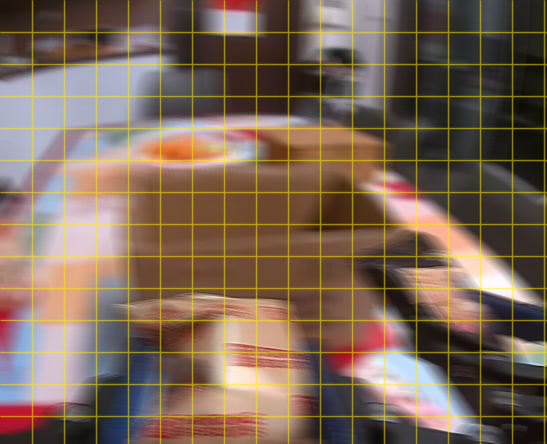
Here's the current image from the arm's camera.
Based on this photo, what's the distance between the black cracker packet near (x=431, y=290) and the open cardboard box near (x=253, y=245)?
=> approx. 13.5cm
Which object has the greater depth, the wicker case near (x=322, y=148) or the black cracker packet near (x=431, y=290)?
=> the wicker case
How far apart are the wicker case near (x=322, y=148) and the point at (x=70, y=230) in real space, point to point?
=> approx. 49.2cm
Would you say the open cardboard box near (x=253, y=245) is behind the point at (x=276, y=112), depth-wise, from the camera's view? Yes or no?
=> no
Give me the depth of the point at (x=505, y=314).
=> approx. 15.9cm
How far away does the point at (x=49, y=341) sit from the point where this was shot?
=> approx. 32.3cm
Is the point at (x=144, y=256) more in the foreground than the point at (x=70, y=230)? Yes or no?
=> yes
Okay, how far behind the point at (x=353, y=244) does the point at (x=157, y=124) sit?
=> approx. 87.8cm
